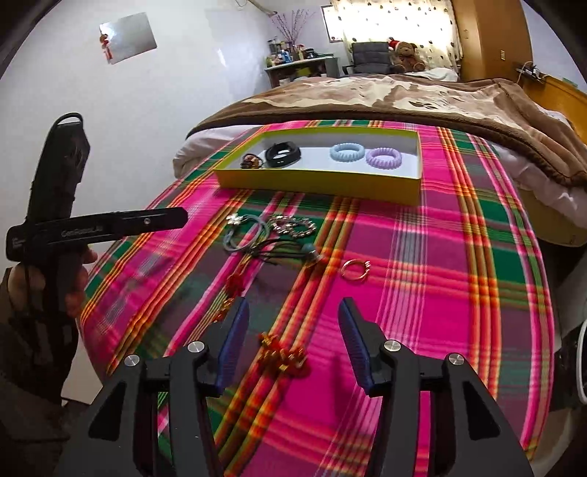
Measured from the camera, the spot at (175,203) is 336 mm away.
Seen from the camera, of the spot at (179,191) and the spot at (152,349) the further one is the spot at (179,191).
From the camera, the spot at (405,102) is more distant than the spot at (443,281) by 557 mm.
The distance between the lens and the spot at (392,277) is 161 mm.
